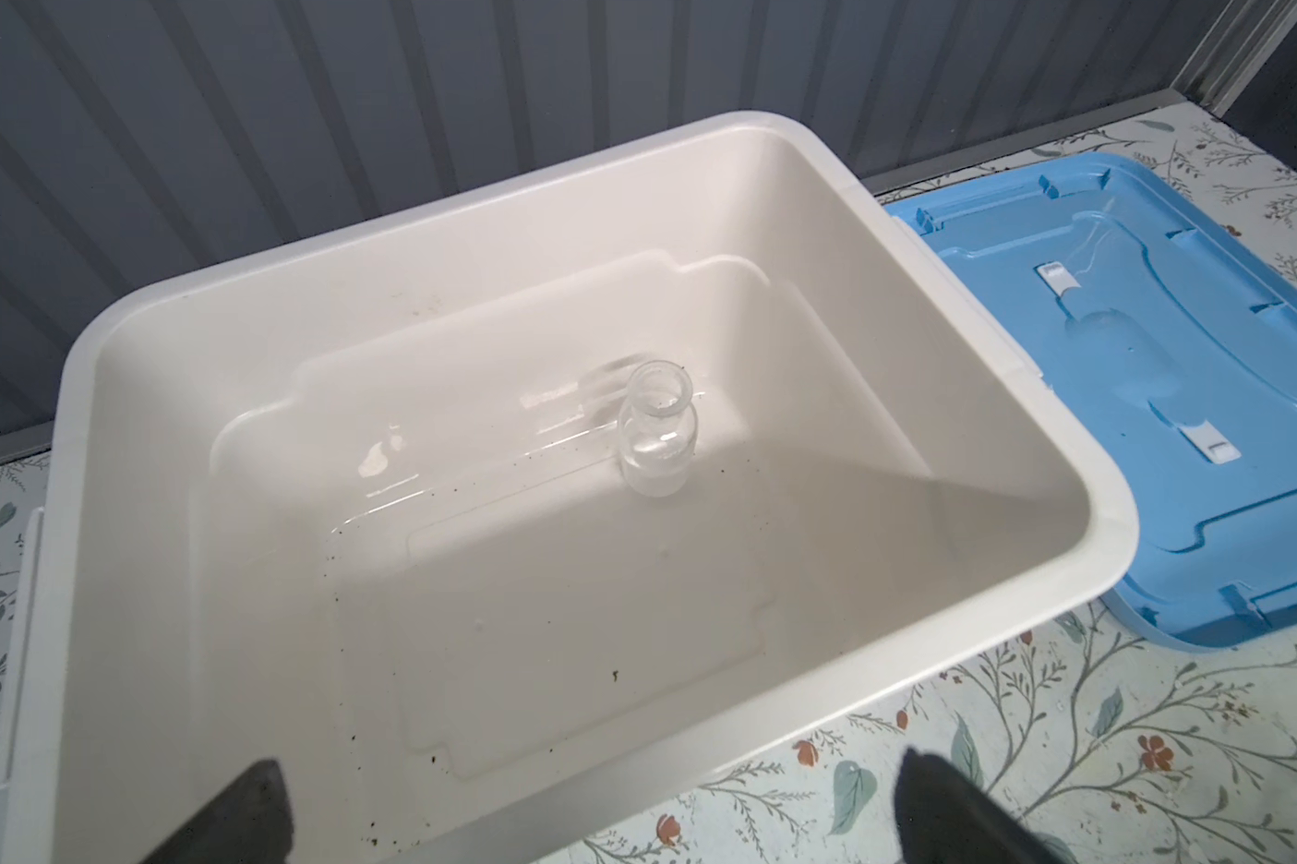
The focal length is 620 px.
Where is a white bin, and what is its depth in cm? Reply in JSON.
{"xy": [762, 151], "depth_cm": 29.4}
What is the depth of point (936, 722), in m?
0.32
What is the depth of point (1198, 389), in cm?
39.8
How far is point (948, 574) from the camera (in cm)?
25.3
